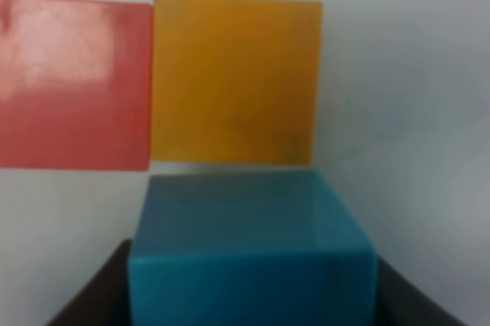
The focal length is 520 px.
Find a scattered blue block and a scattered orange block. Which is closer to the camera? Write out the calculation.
Scattered blue block: at (250, 254), depth ~ 8.9 cm
Scattered orange block: at (235, 79), depth ~ 12.4 cm
Compare the depths: 8.9 < 12.4
Closer: scattered blue block
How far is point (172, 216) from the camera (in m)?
0.107
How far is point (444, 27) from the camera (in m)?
0.164
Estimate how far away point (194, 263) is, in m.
0.089
